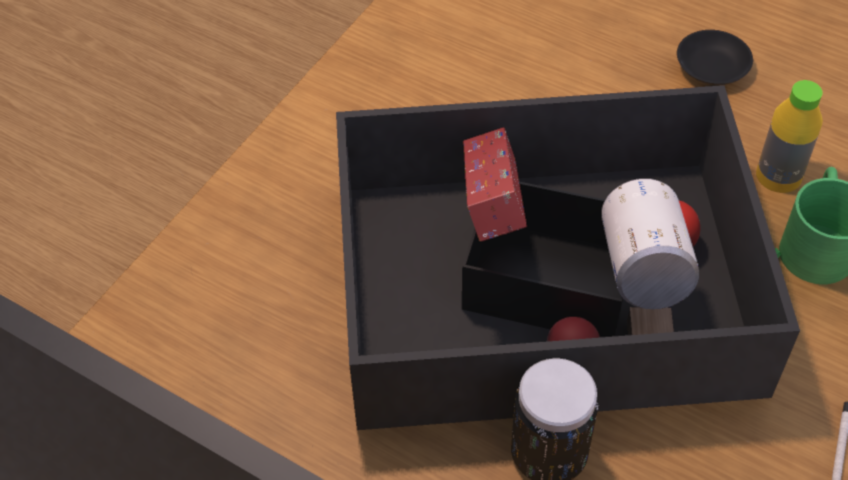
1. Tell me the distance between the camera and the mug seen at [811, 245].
1.24 m
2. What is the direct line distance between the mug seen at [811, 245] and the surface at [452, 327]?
0.37 m
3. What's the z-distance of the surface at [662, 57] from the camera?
1.48 m
